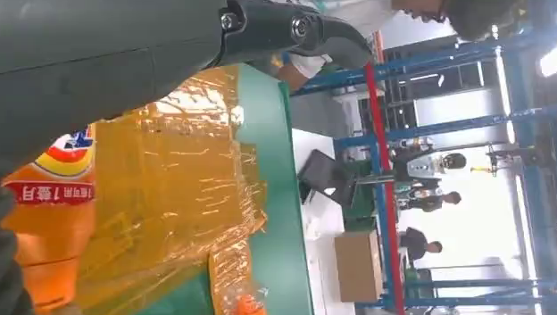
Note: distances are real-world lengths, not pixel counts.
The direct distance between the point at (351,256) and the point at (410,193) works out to 8.8 feet.
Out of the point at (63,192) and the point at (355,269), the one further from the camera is the point at (355,269).
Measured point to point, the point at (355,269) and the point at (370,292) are 0.3 feet apart.
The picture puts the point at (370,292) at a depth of 3.9 feet.
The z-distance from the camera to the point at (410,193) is 12.1 feet.
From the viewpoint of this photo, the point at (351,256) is 4.0 feet away.
